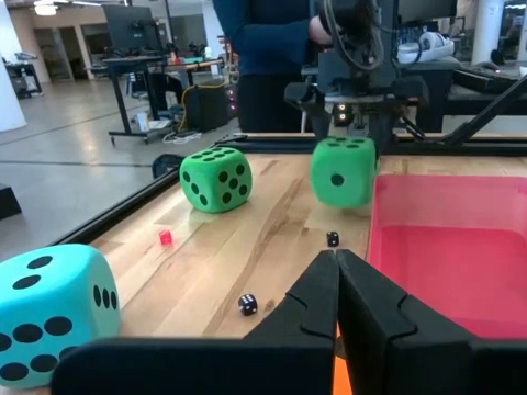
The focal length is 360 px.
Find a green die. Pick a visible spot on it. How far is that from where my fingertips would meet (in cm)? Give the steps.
Where the fingertips would meet: pixel (337, 263), depth ≈ 11.0 cm
Green die: pixel (214, 171), depth ≈ 49.8 cm
Forward = object depth − fingertip depth = 49.8 − 11.0 = 38.8 cm
Right of the fingertips ≈ -13.5 cm
Down from the fingertips ≈ -6.0 cm
Total distance = √(forward² + right² + down²) = √(38.8² + (-13.5)² + (-6.0)²) = 41.5 cm
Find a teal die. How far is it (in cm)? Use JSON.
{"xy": [41, 303], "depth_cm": 24.3}
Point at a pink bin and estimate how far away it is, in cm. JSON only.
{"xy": [480, 241], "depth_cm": 41.6}
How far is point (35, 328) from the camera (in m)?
0.24
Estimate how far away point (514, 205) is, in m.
0.42
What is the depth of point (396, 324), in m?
0.06
